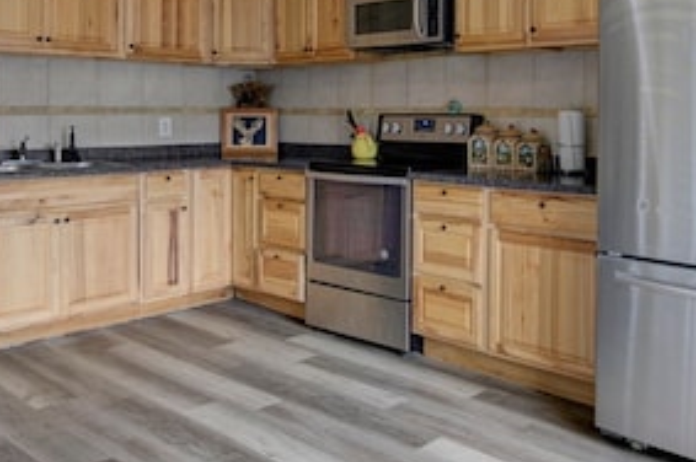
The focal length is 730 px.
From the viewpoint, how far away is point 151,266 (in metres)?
4.40

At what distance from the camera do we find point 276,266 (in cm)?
447

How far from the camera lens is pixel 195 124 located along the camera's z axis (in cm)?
517

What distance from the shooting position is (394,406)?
3160 millimetres

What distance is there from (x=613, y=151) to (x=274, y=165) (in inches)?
92.5

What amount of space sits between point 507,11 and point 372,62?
1.30 m

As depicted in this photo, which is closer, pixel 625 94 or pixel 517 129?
pixel 625 94

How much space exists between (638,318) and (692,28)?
1.04 metres

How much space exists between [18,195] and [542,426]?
2.76 meters

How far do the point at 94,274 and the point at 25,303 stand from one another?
37cm

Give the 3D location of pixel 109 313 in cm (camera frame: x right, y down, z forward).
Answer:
(-133, 43, 431)

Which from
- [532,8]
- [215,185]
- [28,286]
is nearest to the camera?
[532,8]

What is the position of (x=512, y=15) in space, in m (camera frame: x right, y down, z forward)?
(0.82, -1.07, 3.43)

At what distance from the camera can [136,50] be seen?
14.4ft

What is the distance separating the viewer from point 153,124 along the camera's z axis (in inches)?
195

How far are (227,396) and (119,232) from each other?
1.42 metres

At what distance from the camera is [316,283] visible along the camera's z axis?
4.20 metres

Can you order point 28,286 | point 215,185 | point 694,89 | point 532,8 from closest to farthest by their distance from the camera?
point 694,89, point 532,8, point 28,286, point 215,185

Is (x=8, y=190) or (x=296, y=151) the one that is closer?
(x=8, y=190)

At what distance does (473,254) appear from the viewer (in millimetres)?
3471

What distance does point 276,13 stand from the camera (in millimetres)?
4719

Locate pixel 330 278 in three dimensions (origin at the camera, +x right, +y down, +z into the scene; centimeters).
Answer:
(-8, 24, 411)

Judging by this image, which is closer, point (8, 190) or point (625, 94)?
point (625, 94)
